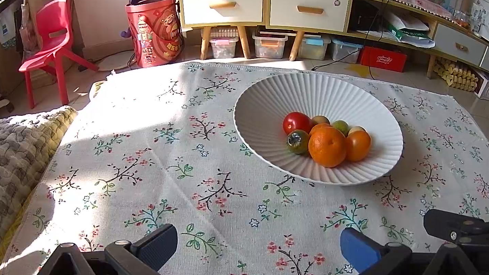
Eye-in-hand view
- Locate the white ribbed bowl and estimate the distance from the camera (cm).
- (x=267, y=99), 33 centimeters
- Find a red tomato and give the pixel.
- (x=296, y=122)
